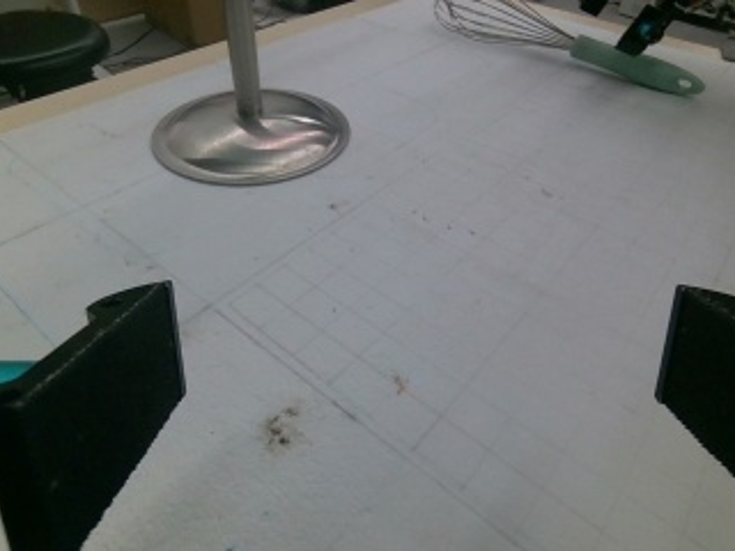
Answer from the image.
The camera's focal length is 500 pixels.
Input: What's the depth to the point at (120, 104) (cm)? Round it.
Output: It's roughly 41 centimetres from the lens.
Input: Figure out whether the point at (575, 51) or the point at (423, 359) is nearer the camera.
Output: The point at (423, 359), it seems.
Input: Which is further off, the point at (582, 233) or the point at (389, 109)?
Output: Probably the point at (389, 109).
Input: Tell me how far into the scene the point at (249, 389) sits, measured from the camera. Measure in cm. Round it.
Output: Around 22 centimetres.
Input: What's the camera's distance to the point at (345, 132) (cm)? Round it.
Output: Roughly 39 centimetres.
Input: Please give distance of the point at (575, 51) from the point at (249, 389). Measure in cm. Round it.
Output: approx 48 centimetres
Input: Report the point-to-point distance between the point at (120, 104) and the point at (389, 109). Measure in cm. Round it.
Output: I'd say 22 centimetres.
